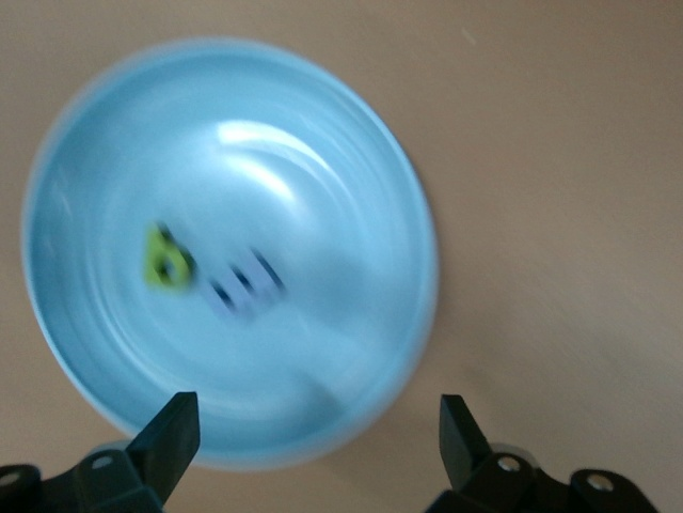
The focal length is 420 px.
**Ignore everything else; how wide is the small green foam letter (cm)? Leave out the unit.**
2.3

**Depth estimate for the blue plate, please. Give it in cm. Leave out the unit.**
21.3

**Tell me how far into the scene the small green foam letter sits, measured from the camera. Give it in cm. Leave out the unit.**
21.5

